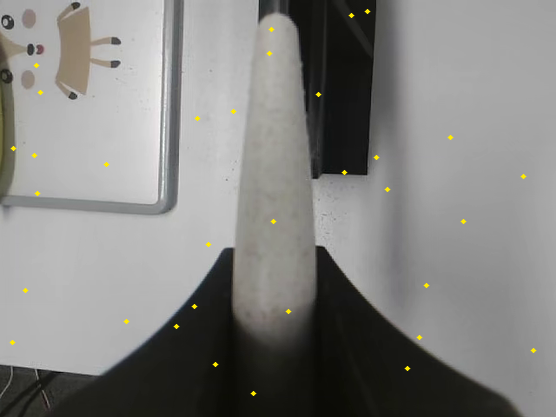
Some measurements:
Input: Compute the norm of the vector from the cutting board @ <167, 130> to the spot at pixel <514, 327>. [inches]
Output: ~10.6 inches
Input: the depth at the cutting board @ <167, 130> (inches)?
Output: ~11.8 inches
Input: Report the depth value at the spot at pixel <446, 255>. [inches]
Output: ~11.3 inches
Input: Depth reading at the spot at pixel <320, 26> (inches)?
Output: ~6.8 inches
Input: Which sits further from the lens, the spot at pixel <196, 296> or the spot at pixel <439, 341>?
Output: the spot at pixel <439, 341>
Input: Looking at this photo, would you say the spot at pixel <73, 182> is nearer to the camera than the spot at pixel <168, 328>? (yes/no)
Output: no
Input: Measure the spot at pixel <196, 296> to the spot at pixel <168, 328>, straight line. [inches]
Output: ~0.5 inches
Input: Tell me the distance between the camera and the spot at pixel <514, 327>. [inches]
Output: ~11.2 inches
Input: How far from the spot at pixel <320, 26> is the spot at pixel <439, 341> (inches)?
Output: ~8.9 inches
